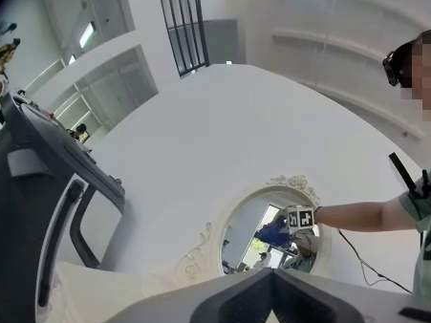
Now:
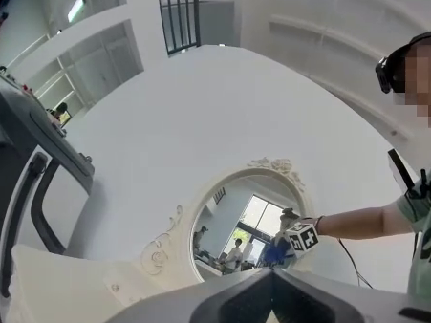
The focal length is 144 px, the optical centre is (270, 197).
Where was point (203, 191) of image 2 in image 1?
[228, 208]
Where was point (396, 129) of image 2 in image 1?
[406, 130]
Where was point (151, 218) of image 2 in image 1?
[182, 234]
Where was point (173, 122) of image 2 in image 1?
[194, 145]
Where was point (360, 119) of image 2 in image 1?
[368, 127]
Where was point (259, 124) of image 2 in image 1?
[273, 143]
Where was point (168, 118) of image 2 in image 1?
[189, 142]
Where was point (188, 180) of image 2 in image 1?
[214, 199]
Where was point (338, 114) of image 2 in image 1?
[347, 124]
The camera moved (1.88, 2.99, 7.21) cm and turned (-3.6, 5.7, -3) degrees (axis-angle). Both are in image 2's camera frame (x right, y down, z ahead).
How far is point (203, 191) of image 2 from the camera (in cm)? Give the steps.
Match in image 1: (228, 208)
Lens distortion: small
With the camera's turn undone = (228, 208) rotated by (3.6, -5.7, 3) degrees = (212, 196)
Shift in x = 212 − 203 = 9 px, too small to triangulate
Estimated depth ≈ 59.4 cm
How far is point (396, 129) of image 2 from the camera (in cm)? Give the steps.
Match in image 1: (406, 130)
Lens distortion: too large to triangulate
Estimated depth ≈ 339.1 cm
